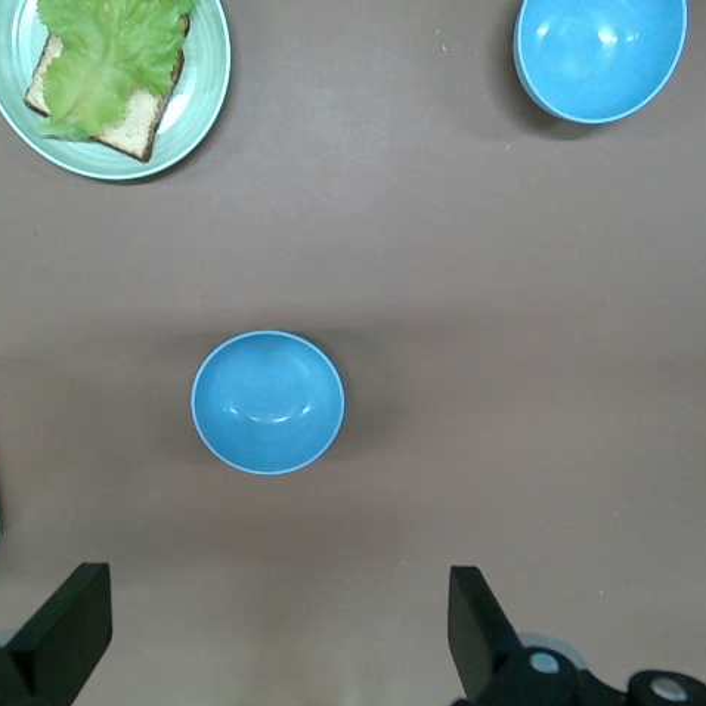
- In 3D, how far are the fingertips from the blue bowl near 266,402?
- The gap is 38.8 centimeters.
